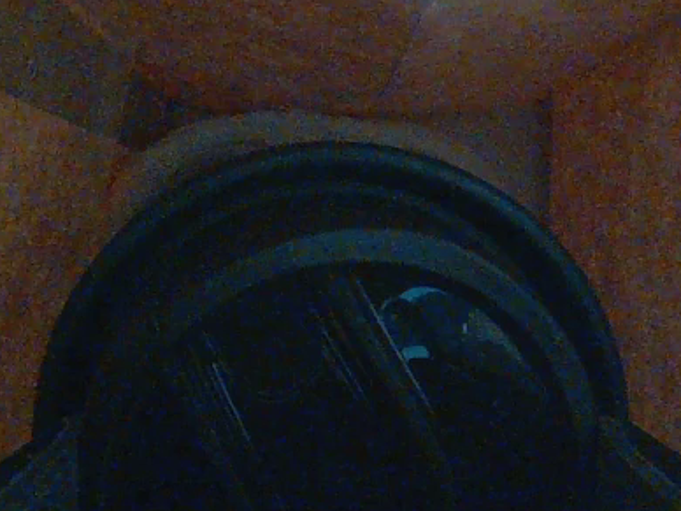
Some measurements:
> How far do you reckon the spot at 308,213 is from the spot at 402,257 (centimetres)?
1.5 cm
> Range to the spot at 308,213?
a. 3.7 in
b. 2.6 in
a.
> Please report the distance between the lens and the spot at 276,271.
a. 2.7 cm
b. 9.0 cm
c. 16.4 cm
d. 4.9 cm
b.
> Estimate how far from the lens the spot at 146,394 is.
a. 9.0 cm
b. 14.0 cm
a.
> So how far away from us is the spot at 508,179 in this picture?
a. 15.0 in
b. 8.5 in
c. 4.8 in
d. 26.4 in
b.
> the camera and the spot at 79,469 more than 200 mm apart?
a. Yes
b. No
b.
